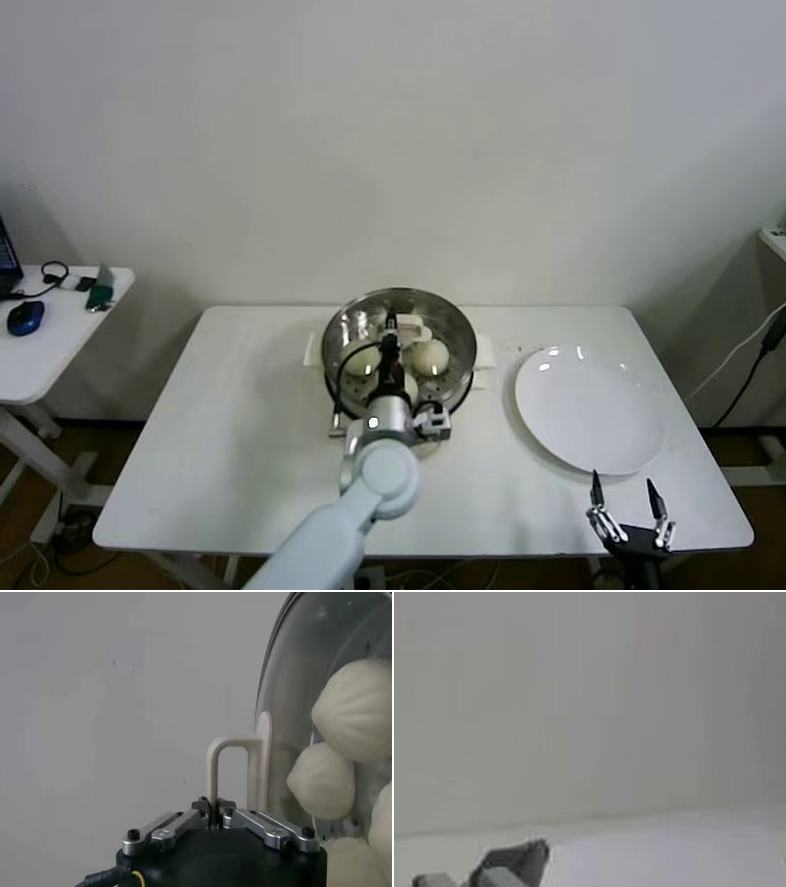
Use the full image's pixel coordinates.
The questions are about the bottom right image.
What is the distance between the spot at [633, 798] and the spot at [524, 708], measured point to point (millimetres)? Tell me briefly.
Just about 165 millimeters.

Find the distance between the spot at [406, 710] and the camera. Measure in millimetres. Tell me briefly.
About 726 millimeters from the camera.

Measure the spot at [755, 870] to the spot at [406, 710], straight line. Measure in millimetres. Tell me briefly.
My estimate is 405 millimeters.

How much distance lies between the spot at [581, 828] and the spot at [452, 682], point to point (millimetres)? Tell me briefly.
approx 213 millimeters

depth check: the spot at [581, 828] beyond the spot at [755, 870]? True or false?
true

Please verify whether the lens is less than 960 millimeters from the spot at [416, 606]. True or false?
true

How much distance separates the camera from the spot at [452, 682] (millimetres)? Tell me briefly.
726 millimeters or so.

